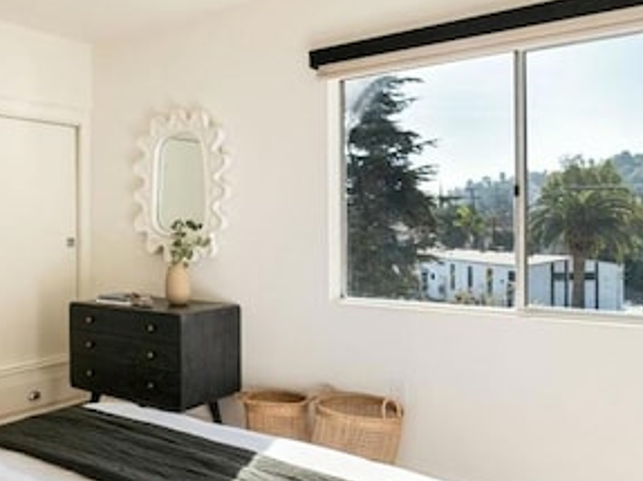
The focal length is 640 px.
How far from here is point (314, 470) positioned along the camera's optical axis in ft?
5.61

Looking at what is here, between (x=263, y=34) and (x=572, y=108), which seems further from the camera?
(x=263, y=34)

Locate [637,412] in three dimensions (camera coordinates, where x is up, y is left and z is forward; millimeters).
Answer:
(-657, -1180, 2612)

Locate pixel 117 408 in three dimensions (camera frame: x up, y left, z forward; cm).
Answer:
(-60, 74, 222)

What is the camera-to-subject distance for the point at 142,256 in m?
3.93

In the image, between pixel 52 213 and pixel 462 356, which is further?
pixel 52 213

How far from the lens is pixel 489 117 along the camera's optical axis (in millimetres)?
3006

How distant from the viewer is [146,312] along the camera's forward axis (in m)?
3.25

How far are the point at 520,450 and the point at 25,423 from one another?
6.57 ft

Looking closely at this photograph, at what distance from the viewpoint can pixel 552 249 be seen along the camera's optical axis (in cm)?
285

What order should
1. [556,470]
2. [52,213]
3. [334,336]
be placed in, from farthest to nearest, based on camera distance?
1. [52,213]
2. [334,336]
3. [556,470]

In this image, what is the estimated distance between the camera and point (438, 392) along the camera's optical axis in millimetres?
3002

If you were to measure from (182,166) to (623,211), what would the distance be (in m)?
2.31

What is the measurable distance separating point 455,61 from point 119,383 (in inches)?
92.5

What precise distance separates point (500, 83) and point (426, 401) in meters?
1.48

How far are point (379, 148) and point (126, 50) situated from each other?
188 centimetres

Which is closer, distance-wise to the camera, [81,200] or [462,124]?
[462,124]

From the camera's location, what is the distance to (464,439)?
2.94 m

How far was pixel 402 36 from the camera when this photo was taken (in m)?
3.01

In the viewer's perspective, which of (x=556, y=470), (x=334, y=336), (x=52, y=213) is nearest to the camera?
(x=556, y=470)

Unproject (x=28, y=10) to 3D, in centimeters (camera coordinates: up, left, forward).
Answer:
(132, 168, 345)

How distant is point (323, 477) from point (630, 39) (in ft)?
7.01

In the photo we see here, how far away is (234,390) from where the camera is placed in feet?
11.3
